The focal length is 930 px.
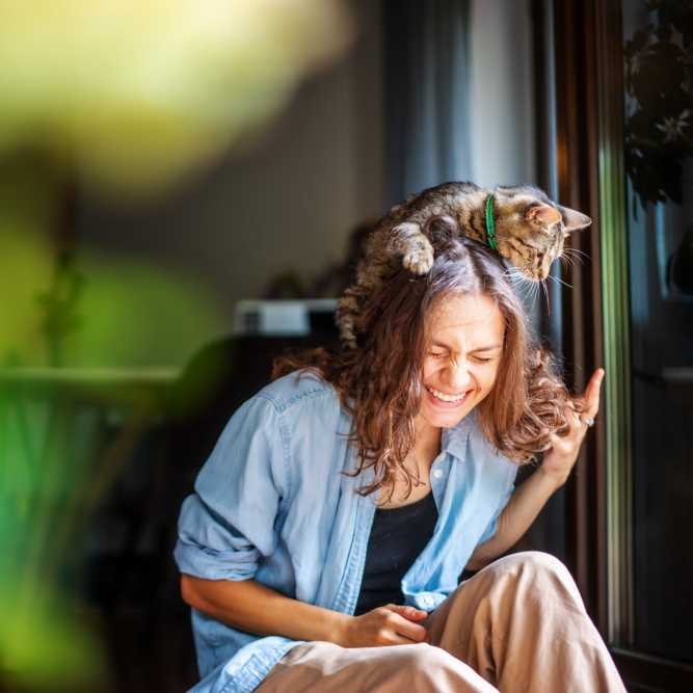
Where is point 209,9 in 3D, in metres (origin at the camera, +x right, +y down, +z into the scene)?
(-0.63, -1.54, 4.25)

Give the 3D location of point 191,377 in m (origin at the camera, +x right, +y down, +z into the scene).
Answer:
(-0.37, 0.08, 2.25)

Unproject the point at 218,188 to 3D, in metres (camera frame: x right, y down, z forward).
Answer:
(-0.62, -0.76, 4.48)

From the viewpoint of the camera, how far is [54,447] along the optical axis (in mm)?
3123

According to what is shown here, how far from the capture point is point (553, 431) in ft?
4.29

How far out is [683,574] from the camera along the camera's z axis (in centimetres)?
158

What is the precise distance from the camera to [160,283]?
460 centimetres

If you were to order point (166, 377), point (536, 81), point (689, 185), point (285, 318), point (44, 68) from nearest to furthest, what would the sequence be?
point (689, 185) → point (536, 81) → point (166, 377) → point (285, 318) → point (44, 68)

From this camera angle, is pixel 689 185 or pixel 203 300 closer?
pixel 689 185

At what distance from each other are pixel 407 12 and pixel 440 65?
44 centimetres

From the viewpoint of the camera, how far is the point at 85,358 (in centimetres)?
438

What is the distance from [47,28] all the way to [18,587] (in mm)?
2650

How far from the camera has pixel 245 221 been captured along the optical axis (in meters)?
4.41

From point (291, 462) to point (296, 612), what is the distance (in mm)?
187

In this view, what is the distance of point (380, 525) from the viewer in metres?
1.28

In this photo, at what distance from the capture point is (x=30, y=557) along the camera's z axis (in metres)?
2.98

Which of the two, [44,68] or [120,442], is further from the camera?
[44,68]

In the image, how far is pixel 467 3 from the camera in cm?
249

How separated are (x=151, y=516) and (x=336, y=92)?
203 centimetres

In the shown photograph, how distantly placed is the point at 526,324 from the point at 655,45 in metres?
0.60

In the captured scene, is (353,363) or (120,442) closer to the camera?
(353,363)

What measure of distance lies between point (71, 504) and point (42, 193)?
6.27ft

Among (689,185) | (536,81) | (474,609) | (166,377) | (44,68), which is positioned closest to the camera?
(474,609)
